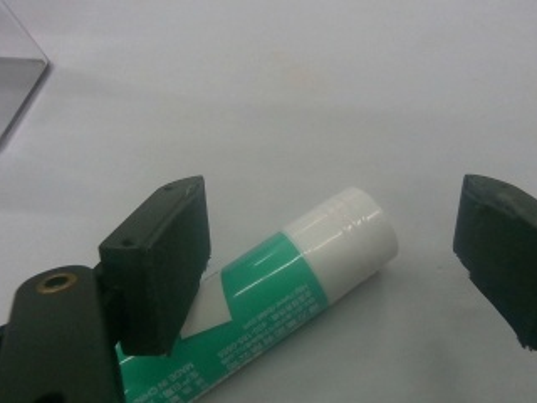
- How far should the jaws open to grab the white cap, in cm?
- 2.5 centimeters
